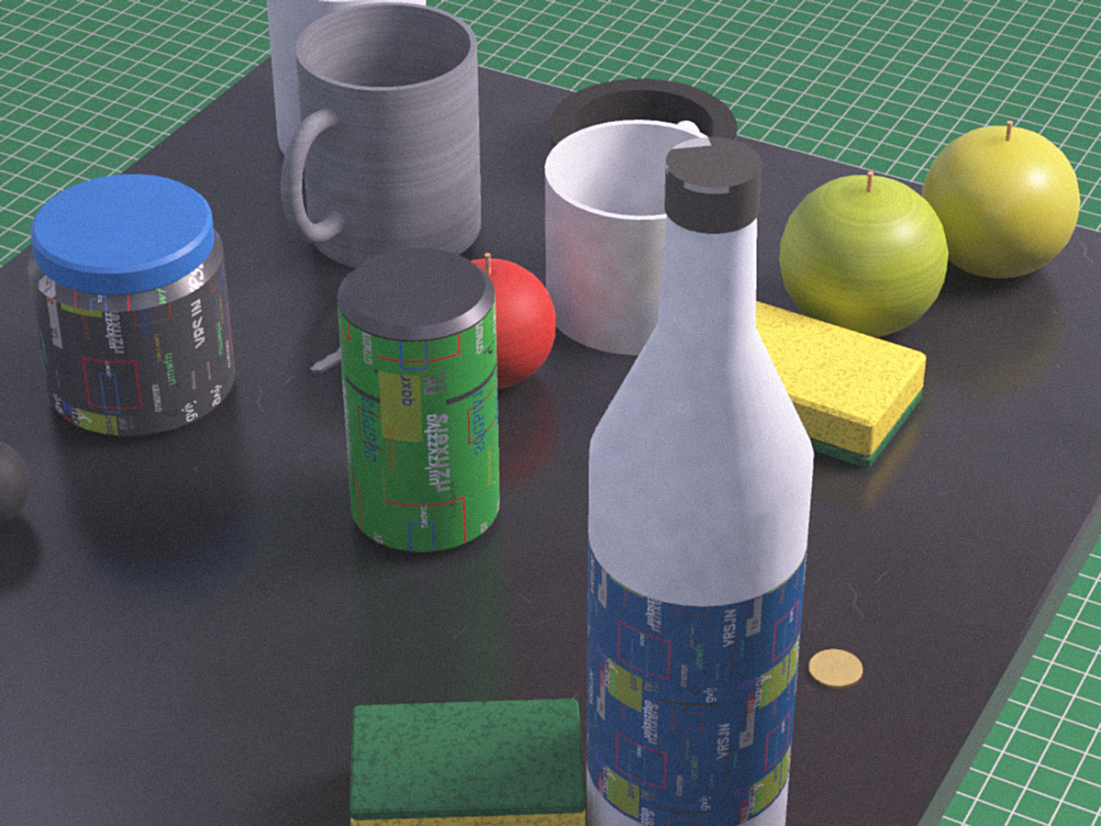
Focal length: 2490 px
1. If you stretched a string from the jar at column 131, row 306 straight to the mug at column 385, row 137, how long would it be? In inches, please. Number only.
6.9
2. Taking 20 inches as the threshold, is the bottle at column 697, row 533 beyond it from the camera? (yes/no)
Yes
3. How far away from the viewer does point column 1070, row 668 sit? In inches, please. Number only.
87.6
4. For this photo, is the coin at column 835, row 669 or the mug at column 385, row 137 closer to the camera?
coin
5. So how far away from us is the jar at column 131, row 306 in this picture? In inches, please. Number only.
43.5
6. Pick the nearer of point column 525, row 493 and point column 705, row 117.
point column 525, row 493
